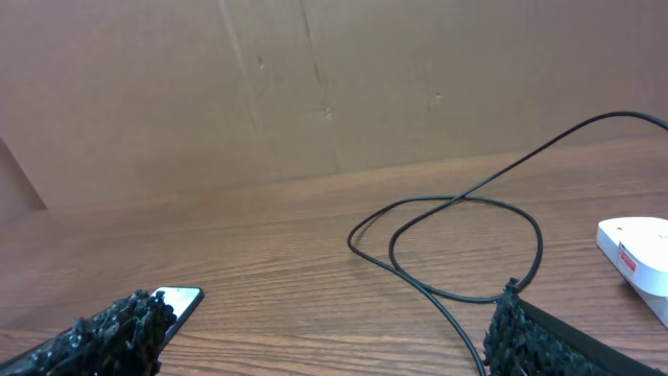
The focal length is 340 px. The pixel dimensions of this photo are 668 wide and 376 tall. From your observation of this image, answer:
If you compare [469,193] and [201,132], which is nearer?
[469,193]

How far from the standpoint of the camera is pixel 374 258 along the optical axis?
1.267 ft

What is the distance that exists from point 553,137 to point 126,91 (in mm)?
804

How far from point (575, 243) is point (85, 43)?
2.853ft

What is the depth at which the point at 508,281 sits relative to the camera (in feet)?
1.061

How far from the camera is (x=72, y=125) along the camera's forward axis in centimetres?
75.8

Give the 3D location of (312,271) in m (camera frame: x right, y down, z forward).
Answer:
(-0.022, 0.102, 0.410)

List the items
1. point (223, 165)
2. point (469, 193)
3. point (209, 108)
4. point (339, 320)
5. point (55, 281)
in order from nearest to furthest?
point (339, 320)
point (469, 193)
point (55, 281)
point (209, 108)
point (223, 165)

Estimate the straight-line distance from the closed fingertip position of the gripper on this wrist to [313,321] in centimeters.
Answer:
26.3

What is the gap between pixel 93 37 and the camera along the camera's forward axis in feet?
2.134

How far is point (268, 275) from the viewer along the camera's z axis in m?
0.421

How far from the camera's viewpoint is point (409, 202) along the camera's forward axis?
1.646ft

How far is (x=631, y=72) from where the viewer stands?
0.492m

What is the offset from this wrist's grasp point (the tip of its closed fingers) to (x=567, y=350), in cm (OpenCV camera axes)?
(4.7, -0.2, -2.8)

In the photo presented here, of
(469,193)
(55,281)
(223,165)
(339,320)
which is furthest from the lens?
(223,165)

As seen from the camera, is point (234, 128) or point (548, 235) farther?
point (234, 128)

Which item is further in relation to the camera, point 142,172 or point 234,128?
point 142,172

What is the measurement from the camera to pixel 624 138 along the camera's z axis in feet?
1.698

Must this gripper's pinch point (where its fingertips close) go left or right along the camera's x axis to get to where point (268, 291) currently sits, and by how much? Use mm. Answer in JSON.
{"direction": "left", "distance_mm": 72}

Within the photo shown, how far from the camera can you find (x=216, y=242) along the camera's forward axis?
0.527 meters

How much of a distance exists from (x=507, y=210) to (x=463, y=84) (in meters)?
0.230

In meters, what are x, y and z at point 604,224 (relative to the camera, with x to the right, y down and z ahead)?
(0.265, 0.036, 0.325)

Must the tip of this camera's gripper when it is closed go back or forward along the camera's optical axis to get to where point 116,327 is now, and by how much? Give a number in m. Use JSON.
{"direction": "back", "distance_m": 0.022}

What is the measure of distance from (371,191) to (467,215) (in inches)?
6.57

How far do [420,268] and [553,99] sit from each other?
37.5 cm

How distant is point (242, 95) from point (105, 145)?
0.374 meters

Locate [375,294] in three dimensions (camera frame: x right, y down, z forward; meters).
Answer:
(0.046, 0.112, 0.352)
